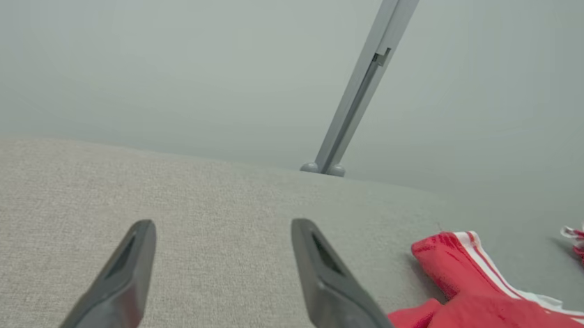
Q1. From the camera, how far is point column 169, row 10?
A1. 22.2 in

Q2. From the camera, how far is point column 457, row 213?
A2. 19.5 in

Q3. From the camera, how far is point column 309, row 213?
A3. 14.7 in

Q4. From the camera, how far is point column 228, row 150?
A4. 28.6 in

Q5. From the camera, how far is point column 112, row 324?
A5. 2.5 in

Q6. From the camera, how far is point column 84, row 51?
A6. 21.8 in

